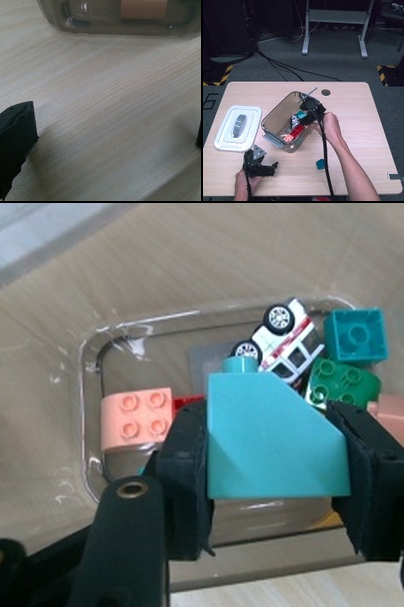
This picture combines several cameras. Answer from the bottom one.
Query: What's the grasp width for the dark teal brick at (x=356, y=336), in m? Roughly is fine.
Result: around 0.04 metres
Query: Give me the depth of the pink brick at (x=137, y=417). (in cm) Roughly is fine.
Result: around 21 centimetres
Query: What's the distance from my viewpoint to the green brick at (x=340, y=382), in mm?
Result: around 218 millimetres
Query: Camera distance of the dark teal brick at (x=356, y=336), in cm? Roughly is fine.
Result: around 23 centimetres
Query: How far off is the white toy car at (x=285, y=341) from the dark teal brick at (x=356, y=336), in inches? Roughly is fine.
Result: around 2 inches
